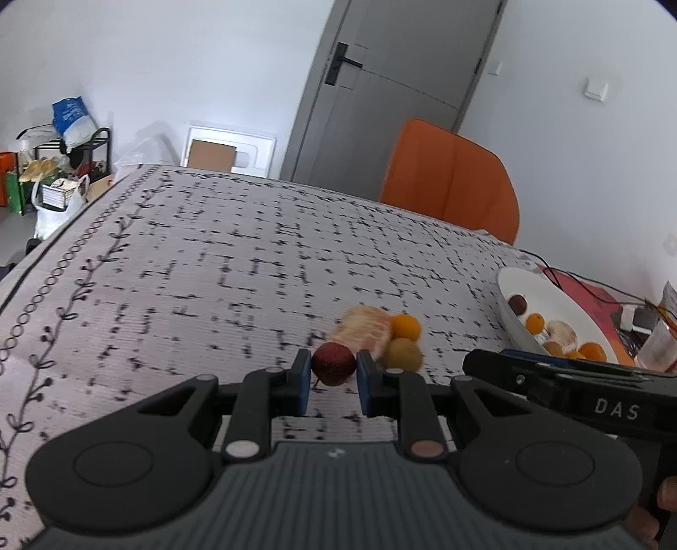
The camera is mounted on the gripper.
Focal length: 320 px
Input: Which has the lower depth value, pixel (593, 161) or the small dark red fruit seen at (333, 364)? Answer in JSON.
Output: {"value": "small dark red fruit seen at (333, 364)"}
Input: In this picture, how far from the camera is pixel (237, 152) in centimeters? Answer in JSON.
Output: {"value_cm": 146.4}
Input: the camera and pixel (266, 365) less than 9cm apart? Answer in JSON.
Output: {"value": false}
